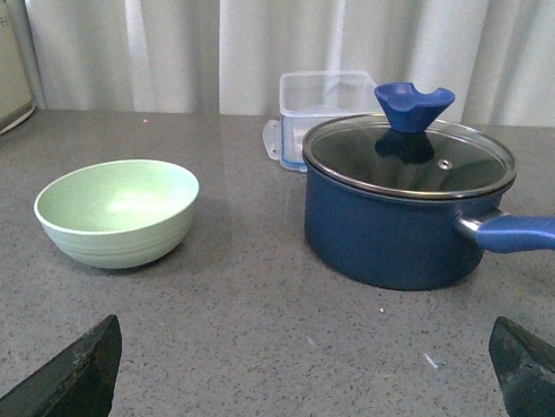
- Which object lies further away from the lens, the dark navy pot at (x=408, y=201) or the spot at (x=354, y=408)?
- the dark navy pot at (x=408, y=201)
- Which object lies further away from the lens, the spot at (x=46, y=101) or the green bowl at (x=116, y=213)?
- the spot at (x=46, y=101)
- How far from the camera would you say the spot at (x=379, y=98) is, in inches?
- approximately 14.2 in
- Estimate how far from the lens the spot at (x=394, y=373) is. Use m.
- approximately 0.284 m
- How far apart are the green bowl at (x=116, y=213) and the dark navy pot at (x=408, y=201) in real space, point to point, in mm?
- approximately 269 mm
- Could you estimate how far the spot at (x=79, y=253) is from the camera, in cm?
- approximately 33.5 cm
